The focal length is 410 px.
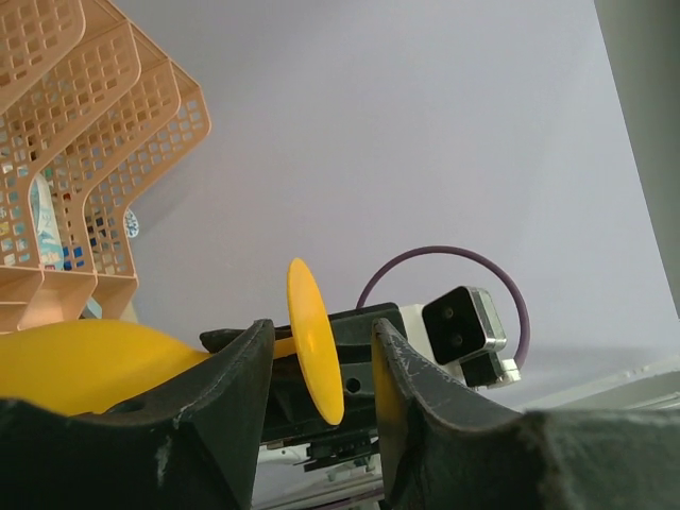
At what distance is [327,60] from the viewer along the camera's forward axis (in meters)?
0.719

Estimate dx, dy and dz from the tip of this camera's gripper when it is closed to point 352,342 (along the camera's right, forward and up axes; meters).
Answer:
(0.012, 0.083, -0.022)

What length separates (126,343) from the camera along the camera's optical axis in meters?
0.179

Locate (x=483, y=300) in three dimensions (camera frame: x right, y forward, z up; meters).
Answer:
(0.086, 0.257, -0.026)

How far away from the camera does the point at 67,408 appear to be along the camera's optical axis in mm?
159

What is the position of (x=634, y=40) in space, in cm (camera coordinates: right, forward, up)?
(50.7, 71.6, 38.2)

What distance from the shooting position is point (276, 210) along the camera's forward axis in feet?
2.476

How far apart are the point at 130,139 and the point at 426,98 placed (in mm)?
477

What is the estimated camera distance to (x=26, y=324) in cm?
50.5

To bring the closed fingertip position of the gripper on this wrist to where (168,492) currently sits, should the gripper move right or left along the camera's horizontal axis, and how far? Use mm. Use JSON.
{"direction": "left", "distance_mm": 17}

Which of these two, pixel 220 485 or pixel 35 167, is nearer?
pixel 220 485

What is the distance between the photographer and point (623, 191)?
705mm

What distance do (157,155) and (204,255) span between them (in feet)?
0.675

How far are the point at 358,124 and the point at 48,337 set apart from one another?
0.634m

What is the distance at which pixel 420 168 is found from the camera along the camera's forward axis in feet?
2.398

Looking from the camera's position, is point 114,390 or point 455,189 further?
point 455,189

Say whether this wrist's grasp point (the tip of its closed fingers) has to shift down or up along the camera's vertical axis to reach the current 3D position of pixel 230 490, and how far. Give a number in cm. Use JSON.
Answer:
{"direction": "down", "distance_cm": 2.3}

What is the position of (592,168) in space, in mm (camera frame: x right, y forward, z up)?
(425, 705, 155)

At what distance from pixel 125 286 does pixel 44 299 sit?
0.111 meters

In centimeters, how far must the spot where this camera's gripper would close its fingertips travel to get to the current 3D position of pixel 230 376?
6.0

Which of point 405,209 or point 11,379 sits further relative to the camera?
point 405,209

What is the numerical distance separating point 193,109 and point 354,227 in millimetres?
328

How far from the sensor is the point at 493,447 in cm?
4.0

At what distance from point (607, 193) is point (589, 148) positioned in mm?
85

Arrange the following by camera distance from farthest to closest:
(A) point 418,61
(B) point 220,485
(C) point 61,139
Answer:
(A) point 418,61 > (C) point 61,139 > (B) point 220,485

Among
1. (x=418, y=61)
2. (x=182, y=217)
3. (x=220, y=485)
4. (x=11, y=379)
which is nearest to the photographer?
(x=220, y=485)

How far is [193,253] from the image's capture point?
776mm
